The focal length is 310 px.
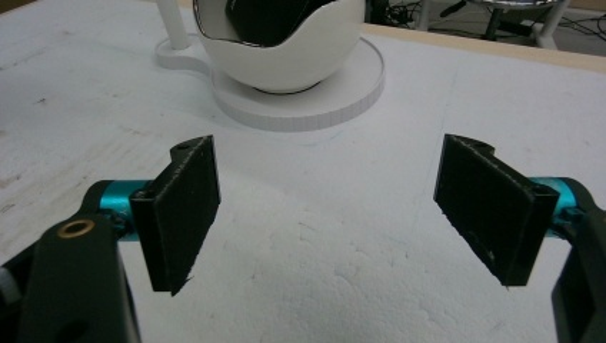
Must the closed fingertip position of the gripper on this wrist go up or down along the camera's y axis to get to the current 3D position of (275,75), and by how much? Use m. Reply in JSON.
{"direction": "up", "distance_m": 0.077}

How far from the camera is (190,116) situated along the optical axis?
27.6 cm

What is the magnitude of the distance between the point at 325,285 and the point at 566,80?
0.953ft

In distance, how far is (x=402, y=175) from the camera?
8.47 inches

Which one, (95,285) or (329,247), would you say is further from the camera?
(329,247)

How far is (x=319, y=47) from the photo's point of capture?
0.215m

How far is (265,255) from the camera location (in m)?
0.181

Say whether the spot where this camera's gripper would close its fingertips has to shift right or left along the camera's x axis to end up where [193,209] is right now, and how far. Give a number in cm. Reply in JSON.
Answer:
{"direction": "left", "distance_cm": 4.0}

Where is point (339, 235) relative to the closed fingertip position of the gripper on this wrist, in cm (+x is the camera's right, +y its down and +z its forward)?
(1.3, 3.2, 7.4)

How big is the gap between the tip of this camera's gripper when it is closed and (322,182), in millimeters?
103

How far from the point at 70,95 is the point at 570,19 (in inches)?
94.14

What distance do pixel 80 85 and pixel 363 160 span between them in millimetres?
308

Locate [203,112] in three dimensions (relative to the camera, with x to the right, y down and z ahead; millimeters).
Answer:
(-89, -53, 280)

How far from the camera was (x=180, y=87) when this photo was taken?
30.9 centimetres

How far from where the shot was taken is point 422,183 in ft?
0.686

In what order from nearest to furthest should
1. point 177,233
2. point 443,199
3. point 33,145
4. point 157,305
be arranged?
point 177,233, point 443,199, point 157,305, point 33,145

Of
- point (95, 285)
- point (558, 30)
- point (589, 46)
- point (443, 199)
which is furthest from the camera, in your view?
point (558, 30)

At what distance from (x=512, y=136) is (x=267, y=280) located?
0.209m

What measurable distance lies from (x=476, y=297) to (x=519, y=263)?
9.7 centimetres

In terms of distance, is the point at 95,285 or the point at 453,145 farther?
the point at 453,145

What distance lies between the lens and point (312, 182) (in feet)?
0.708

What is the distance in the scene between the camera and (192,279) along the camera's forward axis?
17.3cm

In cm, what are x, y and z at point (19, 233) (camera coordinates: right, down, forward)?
(-18.5, 4.1, 20.2)

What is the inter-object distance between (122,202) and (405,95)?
254mm

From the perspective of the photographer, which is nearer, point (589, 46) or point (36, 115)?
point (36, 115)

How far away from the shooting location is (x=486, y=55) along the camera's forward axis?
0.318m

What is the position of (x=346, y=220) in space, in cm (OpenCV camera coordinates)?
(2.7, 3.1, 19.3)
